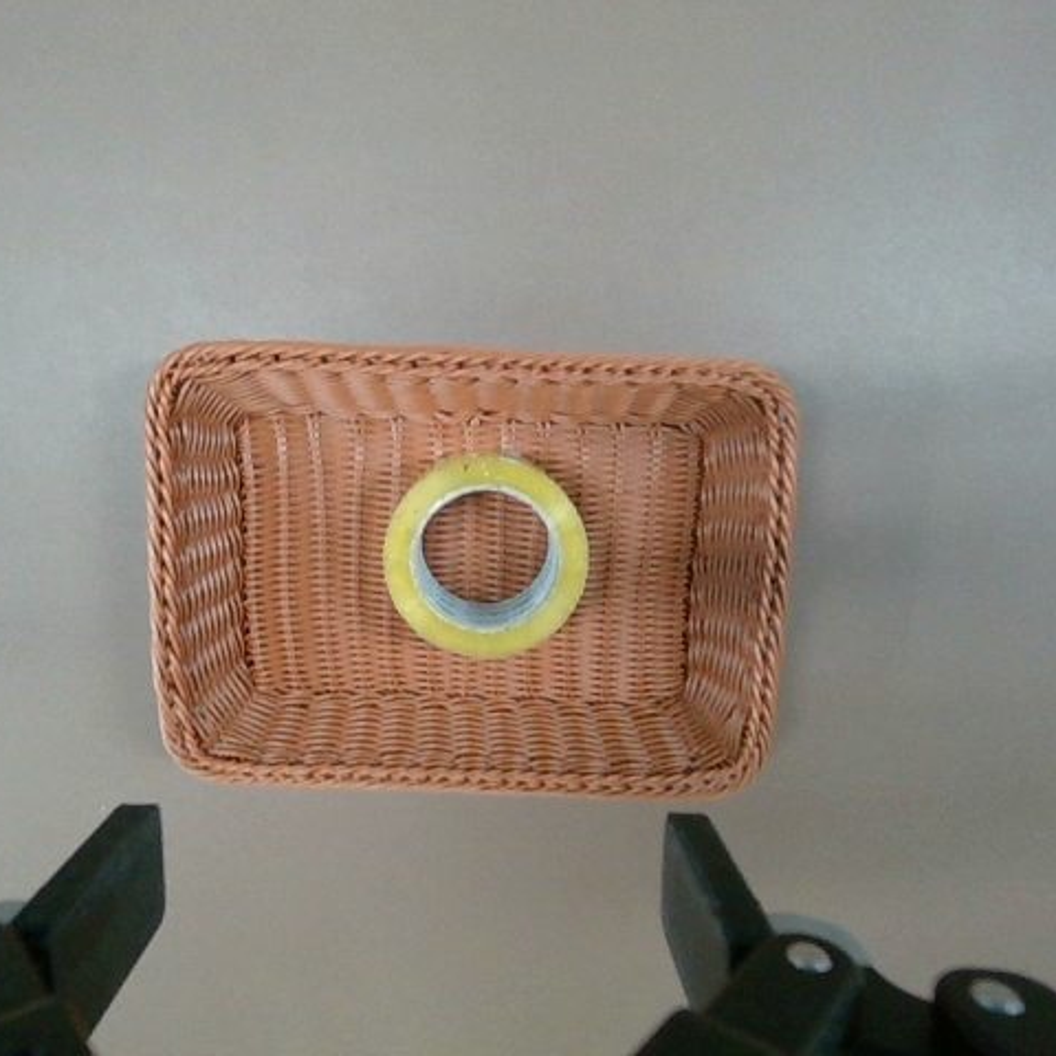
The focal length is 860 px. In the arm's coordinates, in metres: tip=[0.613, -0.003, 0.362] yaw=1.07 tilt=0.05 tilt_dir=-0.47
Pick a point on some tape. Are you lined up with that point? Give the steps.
Tape: pixel (469, 628)
Where the gripper would land: (451, 557)
Offset right in the picture ≈ 0.010 m
Offset up in the picture ≈ -0.033 m
Picture right, in the arm's axes = (cos(yaw), sin(yaw)) = (cos(1.07), sin(1.07)) = (0.480, 0.877)
Picture up, in the arm's axes = (-sin(yaw), cos(yaw)) = (-0.877, 0.480)
Move = offset right · picture right + offset up · picture up = 0.010 · (0.480, 0.877) + (-0.033) · (-0.877, 0.480) = (0.034, -0.007) m
Goal = tip + move = (0.613, -0.003) + (0.034, -0.007) = (0.647, -0.010) m
Length of the move = √(0.034² + (-0.007)²) = 0.035 m
Lined up (within 0.02 m)? 0.035 ≥ 0.02, so no
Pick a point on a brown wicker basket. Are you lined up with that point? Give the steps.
Brown wicker basket: pixel (289, 449)
Where the gripper would land: (451, 557)
Offset right in the picture ≈ -0.095 m
Offset up in the picture ≈ 0.067 m
Picture right, in the arm's axes = (cos(yaw), sin(yaw)) = (cos(1.07), sin(1.07)) = (0.480, 0.877)
Picture up, in the arm's axes = (-sin(yaw), cos(yaw)) = (-0.877, 0.480)
Move = offset right · picture right + offset up · picture up = -0.095 · (0.480, 0.877) + 0.067 · (-0.877, 0.480) = (-0.104, -0.051) m
Goal = tip + move = (0.613, -0.003) + (-0.104, -0.051) = (0.509, -0.054) m
Length of the move = √((-0.104)² + (-0.051)²) = 0.116 m
Lined up (within 0.02 m)? 0.116 ≥ 0.02, so no
